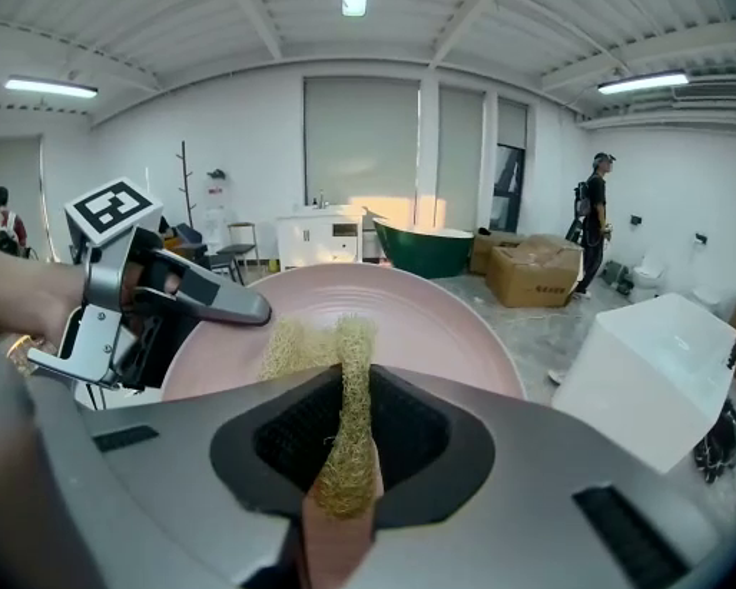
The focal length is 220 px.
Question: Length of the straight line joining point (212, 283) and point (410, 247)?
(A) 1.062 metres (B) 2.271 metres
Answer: (B) 2.271 metres

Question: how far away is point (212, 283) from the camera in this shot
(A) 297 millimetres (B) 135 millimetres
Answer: (B) 135 millimetres

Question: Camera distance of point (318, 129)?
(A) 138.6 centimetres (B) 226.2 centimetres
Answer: (B) 226.2 centimetres

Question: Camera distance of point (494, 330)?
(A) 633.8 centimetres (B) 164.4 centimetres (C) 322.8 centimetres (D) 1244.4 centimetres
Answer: (B) 164.4 centimetres

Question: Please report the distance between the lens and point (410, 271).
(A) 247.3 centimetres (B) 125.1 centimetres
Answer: (A) 247.3 centimetres

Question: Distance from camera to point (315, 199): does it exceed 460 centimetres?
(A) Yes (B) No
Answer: (B) No

